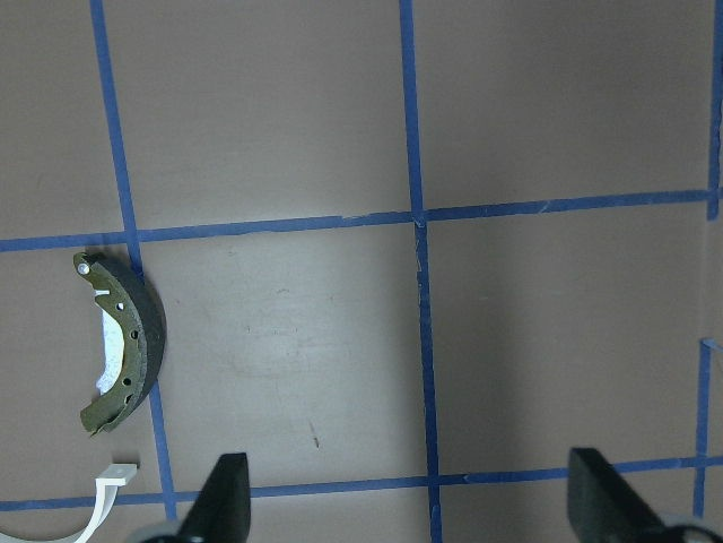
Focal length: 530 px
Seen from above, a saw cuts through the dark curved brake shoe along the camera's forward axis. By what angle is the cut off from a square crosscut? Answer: 87 degrees
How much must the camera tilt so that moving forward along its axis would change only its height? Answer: 13 degrees
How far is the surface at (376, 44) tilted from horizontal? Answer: 0 degrees
